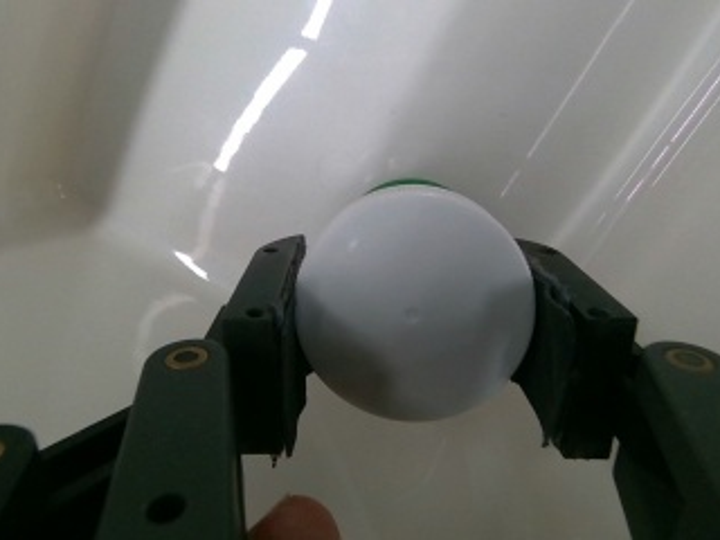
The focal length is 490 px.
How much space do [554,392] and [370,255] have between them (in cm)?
3.9

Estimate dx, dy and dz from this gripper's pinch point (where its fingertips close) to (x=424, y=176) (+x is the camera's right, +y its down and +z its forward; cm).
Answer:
(1.0, -3.4, 2.6)

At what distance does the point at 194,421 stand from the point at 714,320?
0.155 meters

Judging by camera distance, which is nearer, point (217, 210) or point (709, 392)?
point (709, 392)

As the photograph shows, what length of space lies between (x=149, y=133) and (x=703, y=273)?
166 mm

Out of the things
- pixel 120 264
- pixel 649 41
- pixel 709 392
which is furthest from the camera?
pixel 120 264

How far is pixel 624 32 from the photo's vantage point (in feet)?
0.408

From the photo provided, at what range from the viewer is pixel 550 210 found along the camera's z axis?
14.0cm

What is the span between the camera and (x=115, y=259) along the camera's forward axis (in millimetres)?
146

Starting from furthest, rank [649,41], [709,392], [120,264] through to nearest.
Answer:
[120,264]
[649,41]
[709,392]

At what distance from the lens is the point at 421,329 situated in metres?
0.088

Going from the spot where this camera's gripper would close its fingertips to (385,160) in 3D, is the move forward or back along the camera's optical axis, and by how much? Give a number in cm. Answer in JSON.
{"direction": "forward", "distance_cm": 2.5}

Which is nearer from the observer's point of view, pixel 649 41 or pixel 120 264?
pixel 649 41

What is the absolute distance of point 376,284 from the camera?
88 millimetres

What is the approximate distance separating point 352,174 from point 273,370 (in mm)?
77

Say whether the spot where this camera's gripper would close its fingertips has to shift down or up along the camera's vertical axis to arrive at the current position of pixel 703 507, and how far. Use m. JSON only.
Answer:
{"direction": "down", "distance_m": 0.018}

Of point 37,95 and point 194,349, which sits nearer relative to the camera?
point 194,349

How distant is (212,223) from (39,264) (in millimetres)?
47

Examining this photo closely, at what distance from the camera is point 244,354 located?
7.8cm

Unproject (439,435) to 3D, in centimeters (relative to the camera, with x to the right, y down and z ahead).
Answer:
(2.7, 5.7, 16.8)

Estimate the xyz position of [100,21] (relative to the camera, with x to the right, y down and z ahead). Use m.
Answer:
(-0.070, -0.067, 0.130)

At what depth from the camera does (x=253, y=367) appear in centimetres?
7.8

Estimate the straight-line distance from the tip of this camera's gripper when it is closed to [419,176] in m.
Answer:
0.044

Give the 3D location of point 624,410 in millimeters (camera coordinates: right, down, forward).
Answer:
(41, 22, 75)

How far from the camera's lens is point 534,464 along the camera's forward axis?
168 mm

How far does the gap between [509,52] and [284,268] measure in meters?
0.085

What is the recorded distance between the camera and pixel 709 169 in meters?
0.133
